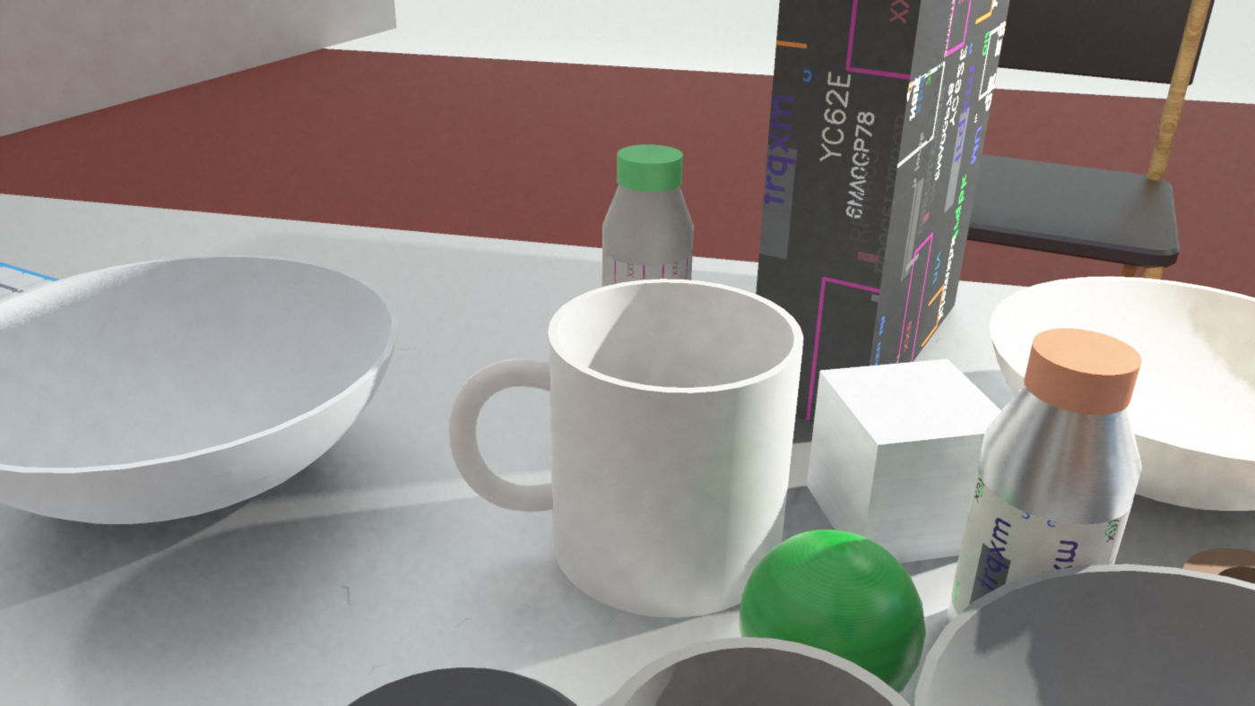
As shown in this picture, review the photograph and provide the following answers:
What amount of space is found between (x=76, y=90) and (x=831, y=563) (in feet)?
14.010

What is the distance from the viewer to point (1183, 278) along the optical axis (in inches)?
103.85

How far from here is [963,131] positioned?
499 mm

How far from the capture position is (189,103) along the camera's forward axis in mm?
4058

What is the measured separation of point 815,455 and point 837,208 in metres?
0.104

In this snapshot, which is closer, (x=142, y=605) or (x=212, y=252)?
(x=142, y=605)

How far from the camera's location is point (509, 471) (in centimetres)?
43.9

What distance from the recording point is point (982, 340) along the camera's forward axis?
55.7 centimetres

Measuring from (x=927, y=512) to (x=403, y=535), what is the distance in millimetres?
200

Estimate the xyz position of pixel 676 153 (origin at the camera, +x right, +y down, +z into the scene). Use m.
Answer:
(0.022, -0.091, 0.468)

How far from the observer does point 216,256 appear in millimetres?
500

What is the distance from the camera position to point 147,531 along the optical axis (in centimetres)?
39.9

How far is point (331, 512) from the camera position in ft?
1.349

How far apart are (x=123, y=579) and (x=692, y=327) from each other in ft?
0.758

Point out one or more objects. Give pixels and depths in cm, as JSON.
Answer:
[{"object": "mug", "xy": [654, 455], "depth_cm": 33.0}, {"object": "cube", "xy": [898, 454], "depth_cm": 36.4}]

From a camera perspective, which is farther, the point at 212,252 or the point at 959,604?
the point at 212,252

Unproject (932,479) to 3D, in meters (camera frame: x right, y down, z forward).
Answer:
(0.111, 0.046, 0.373)

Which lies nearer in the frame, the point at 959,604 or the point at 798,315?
the point at 959,604
